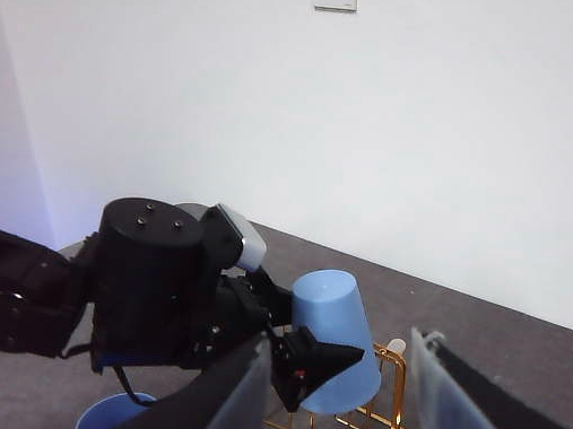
(1) Is the gripper currently to the right of the blue cup located at [326, 295], so that it must move left?
(1) Yes (2) No
Solution: (1) Yes
(2) 10 centimetres forward along the gripper axis — would that still leave it short of the blue cup located at [326, 295]?
(1) No (2) Yes
Solution: (2) Yes
